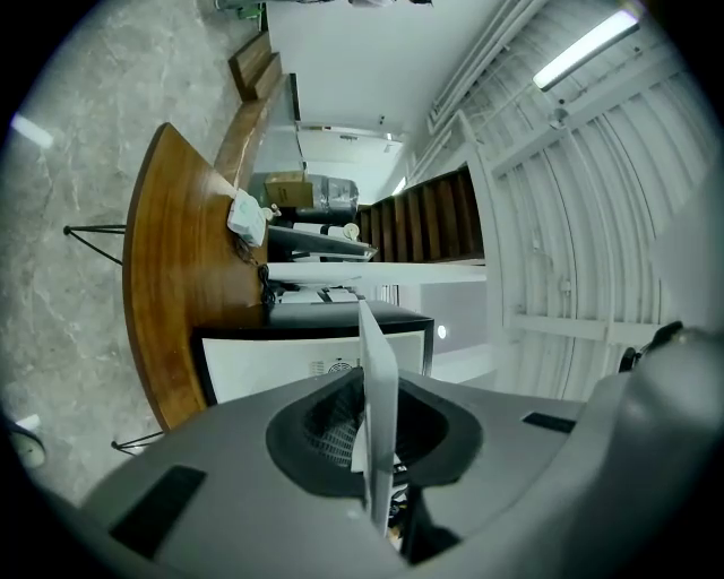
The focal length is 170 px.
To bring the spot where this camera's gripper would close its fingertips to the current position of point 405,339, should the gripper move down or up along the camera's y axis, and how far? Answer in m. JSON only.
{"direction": "down", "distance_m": 0.046}

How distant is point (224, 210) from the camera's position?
361 millimetres

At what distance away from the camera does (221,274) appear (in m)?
0.368

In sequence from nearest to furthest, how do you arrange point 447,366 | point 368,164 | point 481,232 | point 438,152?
1. point 447,366
2. point 481,232
3. point 438,152
4. point 368,164

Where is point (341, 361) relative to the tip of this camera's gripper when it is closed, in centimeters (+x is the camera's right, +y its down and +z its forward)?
(-7.6, 16.3, 36.8)

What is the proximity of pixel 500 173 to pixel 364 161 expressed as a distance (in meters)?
2.854

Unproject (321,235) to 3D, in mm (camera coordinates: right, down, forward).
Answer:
(-315, -390, 1227)

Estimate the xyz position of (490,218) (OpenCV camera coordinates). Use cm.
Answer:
(137.1, -75.3, 153.8)

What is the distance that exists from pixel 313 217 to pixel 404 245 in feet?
4.769

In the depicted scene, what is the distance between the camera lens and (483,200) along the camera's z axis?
1.590 meters

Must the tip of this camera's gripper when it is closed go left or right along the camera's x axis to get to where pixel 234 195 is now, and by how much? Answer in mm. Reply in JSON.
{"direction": "left", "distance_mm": 390}

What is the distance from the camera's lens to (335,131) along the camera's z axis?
2423 mm

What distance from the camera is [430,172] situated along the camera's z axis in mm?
2569

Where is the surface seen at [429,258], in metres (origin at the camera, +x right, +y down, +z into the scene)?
(0.948, -0.430, 2.378)

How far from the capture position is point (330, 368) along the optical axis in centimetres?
47.5

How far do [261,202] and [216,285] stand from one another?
1587mm

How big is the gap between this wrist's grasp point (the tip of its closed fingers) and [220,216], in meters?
0.507

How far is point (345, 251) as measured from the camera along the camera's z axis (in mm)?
1364

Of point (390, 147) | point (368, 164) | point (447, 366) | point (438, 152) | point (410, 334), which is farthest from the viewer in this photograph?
point (368, 164)

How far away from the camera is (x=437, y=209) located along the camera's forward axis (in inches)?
90.95

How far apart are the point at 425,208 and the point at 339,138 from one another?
2149 mm

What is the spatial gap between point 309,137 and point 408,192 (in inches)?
84.67

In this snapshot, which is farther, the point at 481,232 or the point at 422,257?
the point at 422,257

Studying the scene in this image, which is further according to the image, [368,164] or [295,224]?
[368,164]

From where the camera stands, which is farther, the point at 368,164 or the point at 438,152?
the point at 368,164

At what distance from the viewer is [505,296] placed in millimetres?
1437

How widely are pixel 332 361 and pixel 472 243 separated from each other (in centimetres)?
214.7
